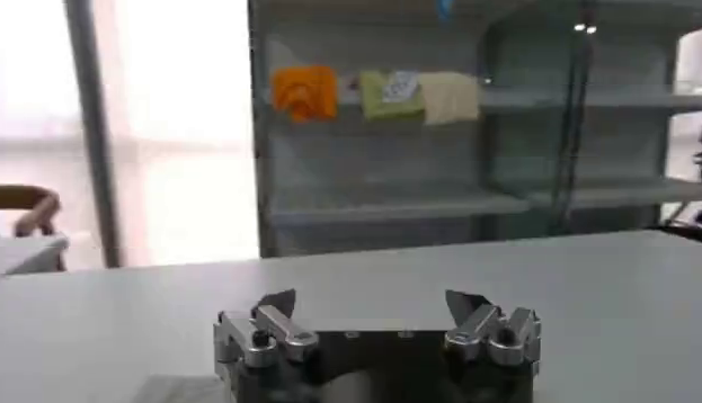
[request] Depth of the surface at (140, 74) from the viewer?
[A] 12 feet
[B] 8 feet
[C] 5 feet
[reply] C
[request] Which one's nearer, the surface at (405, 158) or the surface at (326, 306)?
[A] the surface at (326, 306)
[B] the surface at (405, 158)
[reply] A
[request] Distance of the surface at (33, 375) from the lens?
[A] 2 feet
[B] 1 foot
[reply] B
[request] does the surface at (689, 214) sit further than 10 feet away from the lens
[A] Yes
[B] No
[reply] B
